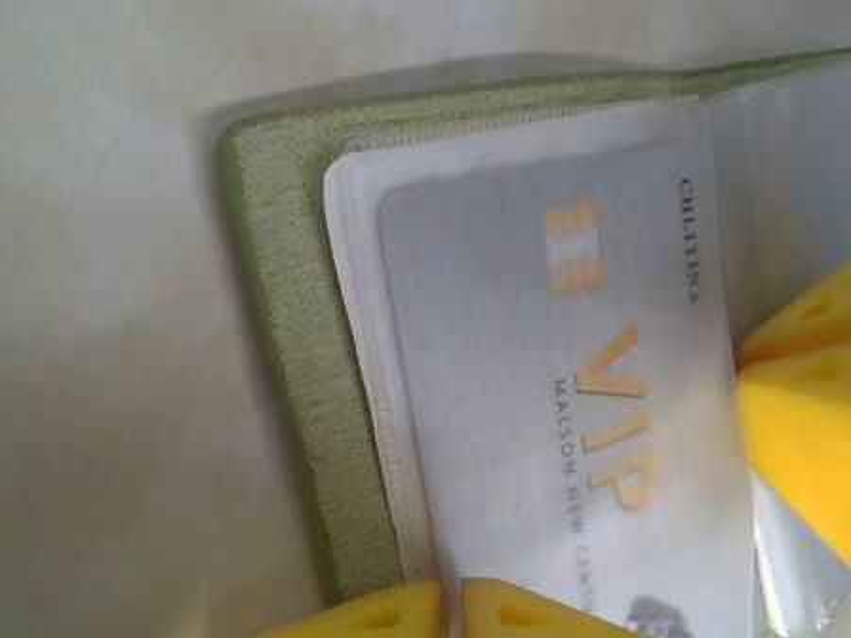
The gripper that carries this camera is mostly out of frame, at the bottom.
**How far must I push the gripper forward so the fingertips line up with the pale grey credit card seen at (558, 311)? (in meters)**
I'd say 0.020 meters.

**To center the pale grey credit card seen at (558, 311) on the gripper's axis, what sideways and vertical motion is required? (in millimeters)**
It's 14 millimeters to the right and 33 millimeters up in the gripper's frame.

